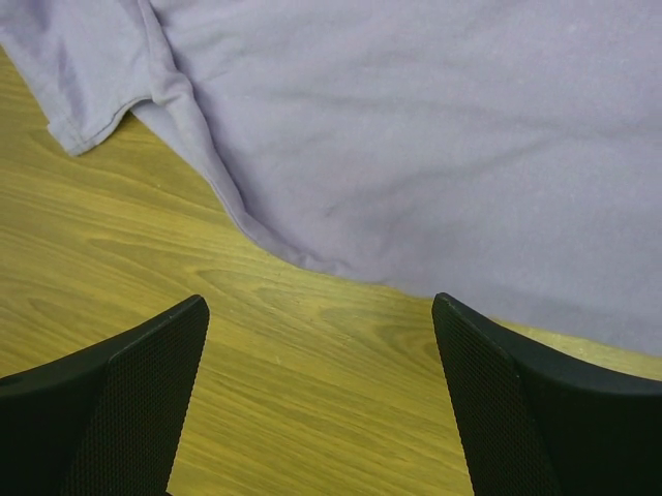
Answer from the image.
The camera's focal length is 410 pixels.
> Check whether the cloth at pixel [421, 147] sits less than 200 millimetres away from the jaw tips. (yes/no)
Yes.
